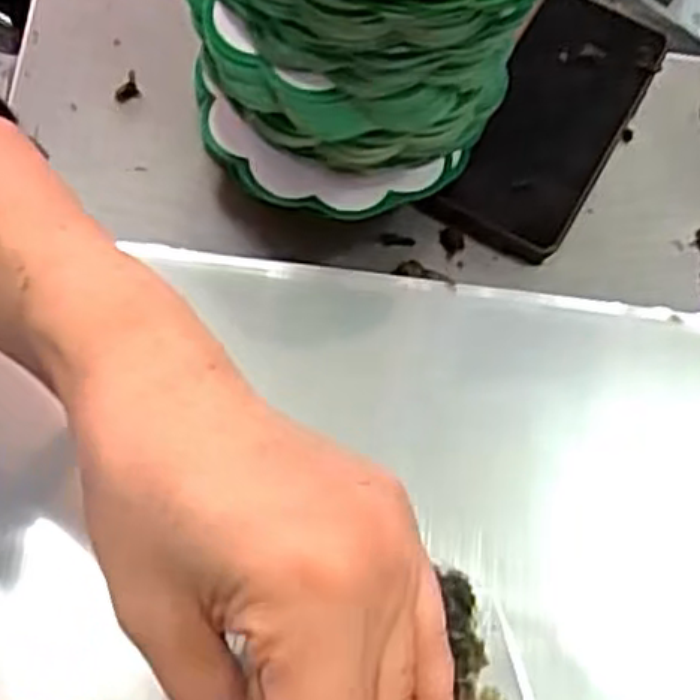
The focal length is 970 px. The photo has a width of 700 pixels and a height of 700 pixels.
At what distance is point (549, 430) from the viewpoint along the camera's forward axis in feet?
1.665

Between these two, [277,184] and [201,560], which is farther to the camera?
[277,184]

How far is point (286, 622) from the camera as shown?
19.7 cm

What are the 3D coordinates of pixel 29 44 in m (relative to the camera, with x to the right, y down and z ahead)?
(-0.181, -0.171, 0.536)

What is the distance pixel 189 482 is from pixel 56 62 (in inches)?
15.41

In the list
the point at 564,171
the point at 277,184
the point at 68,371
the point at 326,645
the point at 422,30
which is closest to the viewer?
the point at 326,645

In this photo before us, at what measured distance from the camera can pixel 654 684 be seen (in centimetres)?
47.6

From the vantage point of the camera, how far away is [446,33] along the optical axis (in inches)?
15.31

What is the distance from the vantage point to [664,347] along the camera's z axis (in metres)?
0.506

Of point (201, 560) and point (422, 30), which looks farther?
point (422, 30)

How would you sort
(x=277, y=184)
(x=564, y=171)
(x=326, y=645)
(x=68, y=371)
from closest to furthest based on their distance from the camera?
(x=326, y=645)
(x=68, y=371)
(x=277, y=184)
(x=564, y=171)

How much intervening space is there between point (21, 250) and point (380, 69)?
19.8cm

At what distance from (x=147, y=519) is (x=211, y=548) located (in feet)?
0.059

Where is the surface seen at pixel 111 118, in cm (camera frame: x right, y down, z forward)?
(-13.0, -12.5, 52.1)

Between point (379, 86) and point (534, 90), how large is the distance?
0.602ft

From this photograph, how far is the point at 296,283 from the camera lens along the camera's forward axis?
492 mm

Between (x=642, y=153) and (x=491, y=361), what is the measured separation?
6.23 inches

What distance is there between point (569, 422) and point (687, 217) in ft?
0.434

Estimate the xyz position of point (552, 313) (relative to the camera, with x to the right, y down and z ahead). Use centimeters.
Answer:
(10.0, -1.7, 50.6)

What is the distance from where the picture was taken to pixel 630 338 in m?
0.507

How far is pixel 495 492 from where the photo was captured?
507mm

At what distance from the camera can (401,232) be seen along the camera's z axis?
51.9 cm

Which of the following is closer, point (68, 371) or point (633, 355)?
point (68, 371)
